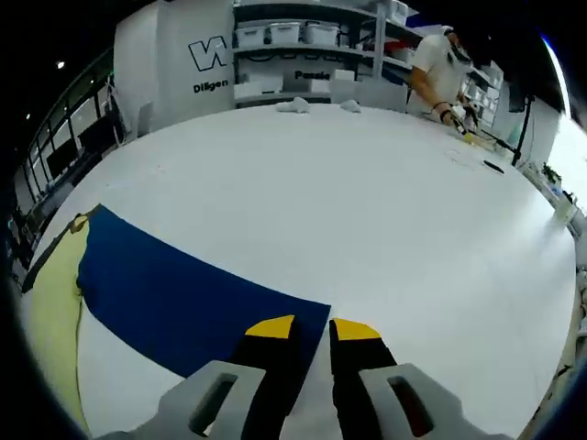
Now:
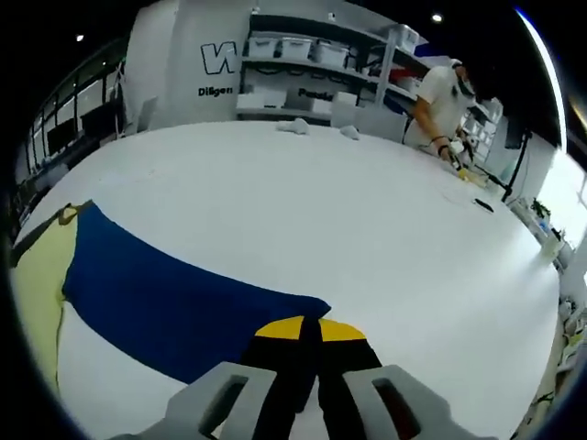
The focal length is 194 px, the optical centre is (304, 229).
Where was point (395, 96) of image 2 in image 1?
[392, 68]
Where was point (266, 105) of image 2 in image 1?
[264, 92]
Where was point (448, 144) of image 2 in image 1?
[449, 109]
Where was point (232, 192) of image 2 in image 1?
[241, 171]
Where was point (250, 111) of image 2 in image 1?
[249, 99]
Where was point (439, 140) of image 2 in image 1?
[440, 106]
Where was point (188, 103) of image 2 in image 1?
[184, 101]
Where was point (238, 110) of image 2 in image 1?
[236, 100]
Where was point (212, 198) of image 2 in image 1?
[222, 180]
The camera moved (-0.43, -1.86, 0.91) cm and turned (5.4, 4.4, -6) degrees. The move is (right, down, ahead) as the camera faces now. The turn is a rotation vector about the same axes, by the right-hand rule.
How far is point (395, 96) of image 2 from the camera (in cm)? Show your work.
Match in image 1: (392, 68)
Lens distortion: too large to triangulate
Depth ~ 213.8 cm
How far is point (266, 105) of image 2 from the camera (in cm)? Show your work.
Match in image 1: (264, 92)
Lens distortion: too large to triangulate
Depth ~ 171.8 cm
